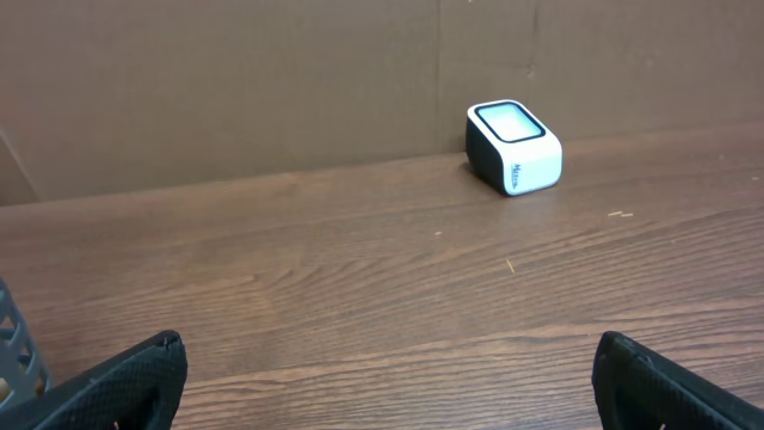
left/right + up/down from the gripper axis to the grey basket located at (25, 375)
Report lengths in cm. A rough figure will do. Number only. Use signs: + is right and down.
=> -22, 12
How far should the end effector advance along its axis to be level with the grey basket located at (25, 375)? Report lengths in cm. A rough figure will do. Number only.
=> 10
